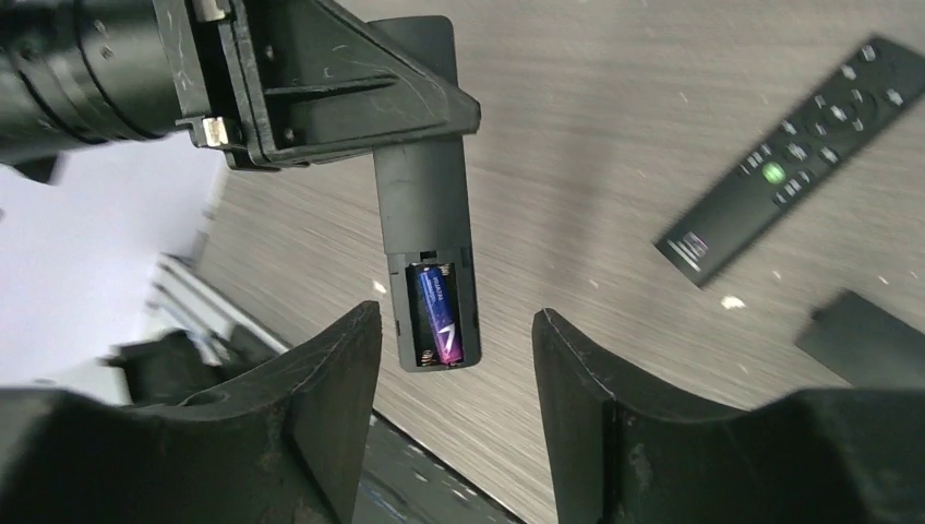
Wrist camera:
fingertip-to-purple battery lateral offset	Left by 0.6cm
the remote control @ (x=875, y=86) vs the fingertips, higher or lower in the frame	Higher
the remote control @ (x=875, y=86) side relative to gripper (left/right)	Right
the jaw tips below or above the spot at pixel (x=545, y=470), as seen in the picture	Above
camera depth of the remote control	23.5cm
